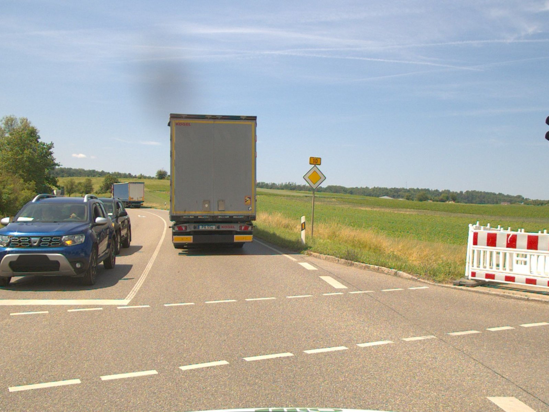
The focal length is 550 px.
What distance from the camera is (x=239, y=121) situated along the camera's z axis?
52.3 feet

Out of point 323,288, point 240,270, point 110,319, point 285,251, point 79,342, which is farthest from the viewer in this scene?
point 285,251

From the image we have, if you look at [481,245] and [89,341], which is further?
[481,245]

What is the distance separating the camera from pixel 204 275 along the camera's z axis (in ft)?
39.3

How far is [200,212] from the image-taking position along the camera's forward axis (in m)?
15.8

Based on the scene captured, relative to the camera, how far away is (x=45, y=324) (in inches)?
279

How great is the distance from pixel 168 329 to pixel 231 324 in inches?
32.5

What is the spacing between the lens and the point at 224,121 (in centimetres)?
1585

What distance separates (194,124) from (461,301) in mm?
9153

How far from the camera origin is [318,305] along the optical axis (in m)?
8.74

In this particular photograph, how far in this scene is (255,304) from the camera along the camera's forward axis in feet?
29.0

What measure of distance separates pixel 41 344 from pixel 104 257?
607cm

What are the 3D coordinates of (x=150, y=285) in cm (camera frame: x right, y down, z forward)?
(-234, 143, 1042)

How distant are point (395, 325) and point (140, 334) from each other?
10.8 ft

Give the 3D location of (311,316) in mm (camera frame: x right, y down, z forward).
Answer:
(520, 1485, 7856)

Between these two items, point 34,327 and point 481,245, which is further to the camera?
point 481,245

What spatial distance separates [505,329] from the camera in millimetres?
7229

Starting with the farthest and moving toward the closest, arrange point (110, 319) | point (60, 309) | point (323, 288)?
point (323, 288) > point (60, 309) > point (110, 319)

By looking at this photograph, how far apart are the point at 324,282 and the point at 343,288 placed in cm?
83

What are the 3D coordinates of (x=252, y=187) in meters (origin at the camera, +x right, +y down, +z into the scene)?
(-0.75, -0.58, 18.56)

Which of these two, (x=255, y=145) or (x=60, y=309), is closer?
(x=60, y=309)

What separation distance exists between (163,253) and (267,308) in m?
8.98

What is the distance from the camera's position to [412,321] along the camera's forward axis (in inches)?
299
